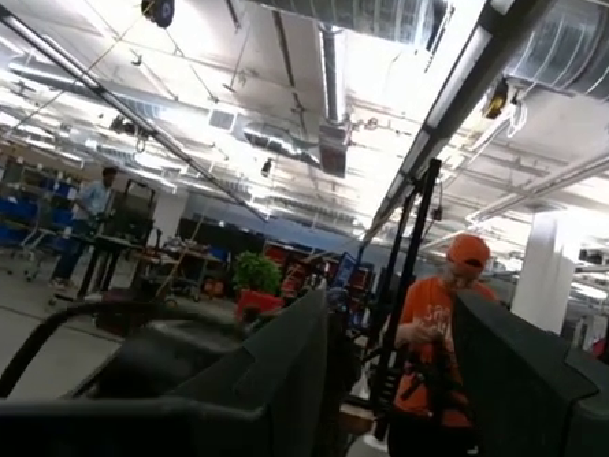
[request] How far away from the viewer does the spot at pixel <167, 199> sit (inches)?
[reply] 245.6in
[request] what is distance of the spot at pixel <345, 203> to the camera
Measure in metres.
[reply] 6.053m
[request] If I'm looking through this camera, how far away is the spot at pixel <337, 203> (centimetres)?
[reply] 605.9cm
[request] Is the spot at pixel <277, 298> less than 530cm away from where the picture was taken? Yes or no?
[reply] yes
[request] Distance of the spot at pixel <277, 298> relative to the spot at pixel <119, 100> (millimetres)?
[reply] 4453mm
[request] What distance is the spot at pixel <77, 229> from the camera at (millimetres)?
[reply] 5836mm
